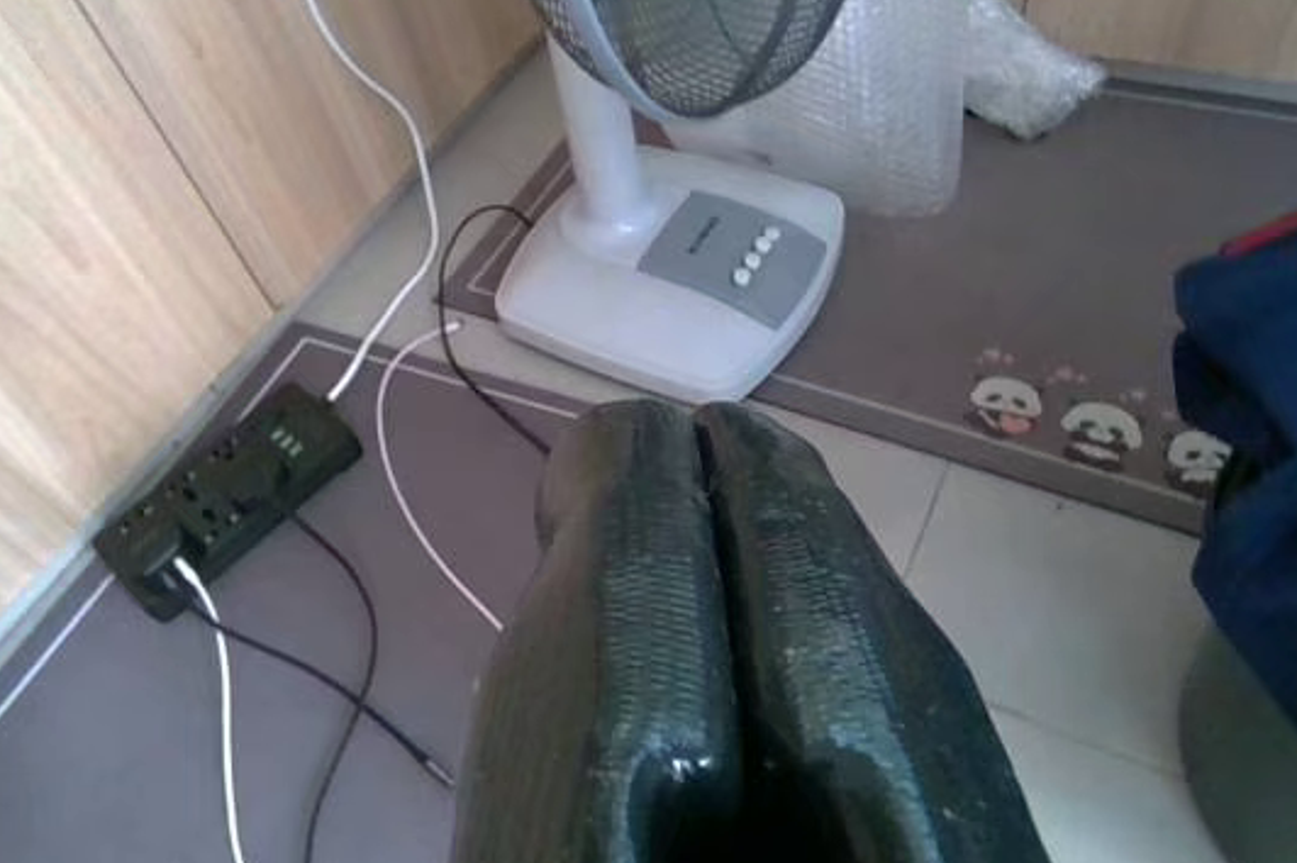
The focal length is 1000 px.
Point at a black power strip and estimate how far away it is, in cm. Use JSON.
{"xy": [218, 503], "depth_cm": 74.2}
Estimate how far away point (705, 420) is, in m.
0.089
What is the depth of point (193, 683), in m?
0.690
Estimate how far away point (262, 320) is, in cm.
86.6
